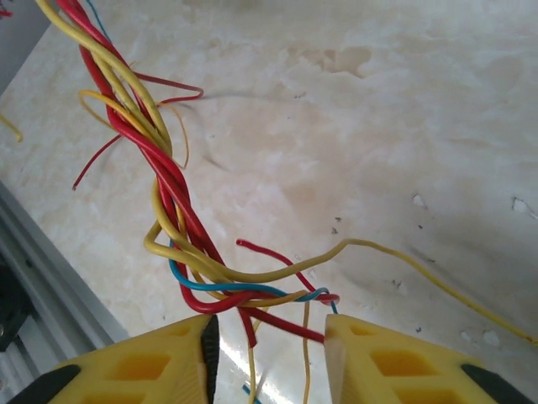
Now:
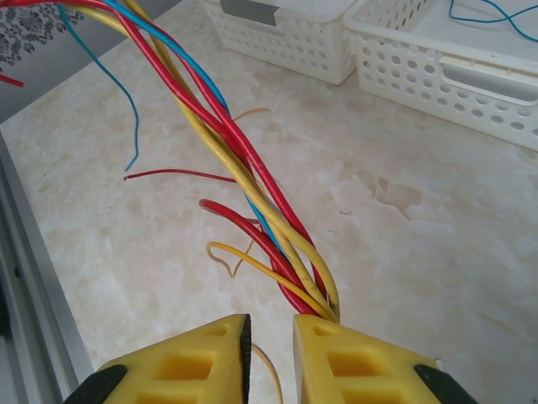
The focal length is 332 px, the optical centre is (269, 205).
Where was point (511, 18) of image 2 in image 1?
out of view
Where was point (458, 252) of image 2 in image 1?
[416, 90]
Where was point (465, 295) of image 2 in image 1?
[431, 128]
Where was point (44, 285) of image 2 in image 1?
[51, 263]
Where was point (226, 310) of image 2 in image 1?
[211, 224]
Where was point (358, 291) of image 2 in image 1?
[327, 162]
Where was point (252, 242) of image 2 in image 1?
[219, 156]
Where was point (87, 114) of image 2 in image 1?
[41, 101]
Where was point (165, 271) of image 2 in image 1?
[149, 211]
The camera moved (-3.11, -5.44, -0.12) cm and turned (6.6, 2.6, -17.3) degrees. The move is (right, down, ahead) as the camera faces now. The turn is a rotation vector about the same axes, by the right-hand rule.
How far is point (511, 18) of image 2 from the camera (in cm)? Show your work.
Match in image 1: out of view, so can't triangulate
Depth: about 33.8 cm
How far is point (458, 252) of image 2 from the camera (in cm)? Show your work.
Match in image 1: (416, 90)
Lens distortion: small
Corrected for the turn = (416, 90) rotated by (-6.6, -2.6, 17.3) degrees = (416, 177)
Parallax in y = 177 - 252 = -75 px
Pixels from centre = 177 - 205 = -28 px
Depth = (focal length * move down - pixels from centre * move ahead) / parallax = (332 * (-5.44) - (-28) * (-0.12)) / (-75) = (-1806.08 - 3.36) / (-75) = -1809.44 / (-75) = 24.1 cm
